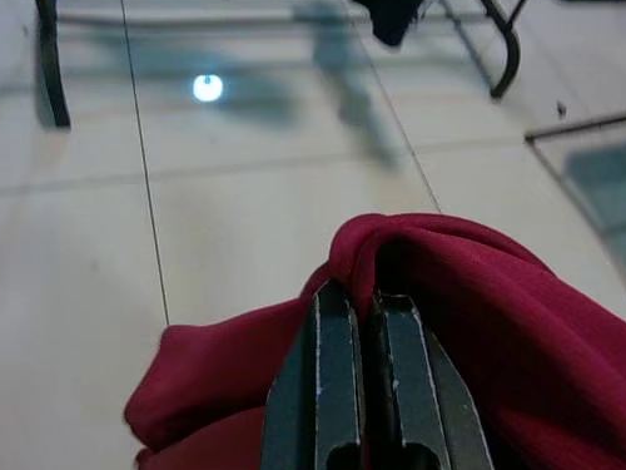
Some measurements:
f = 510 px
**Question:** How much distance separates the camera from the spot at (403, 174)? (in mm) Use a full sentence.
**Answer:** The camera is separated from the spot at (403, 174) by 1045 mm.

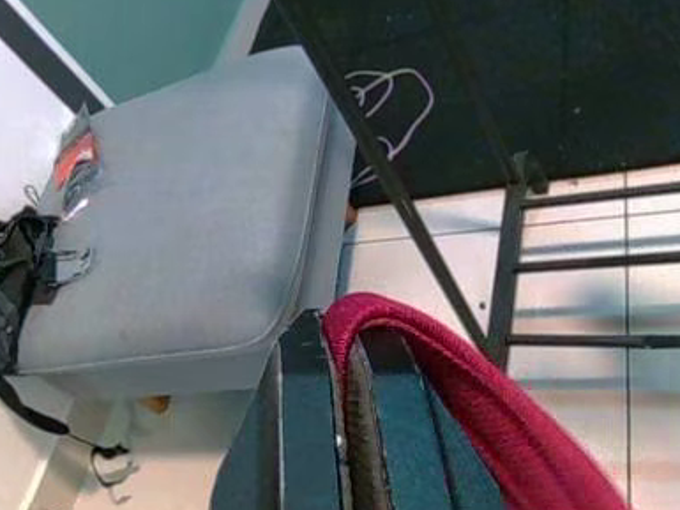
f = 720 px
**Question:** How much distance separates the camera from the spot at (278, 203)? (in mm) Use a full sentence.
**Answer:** The camera is separated from the spot at (278, 203) by 862 mm.

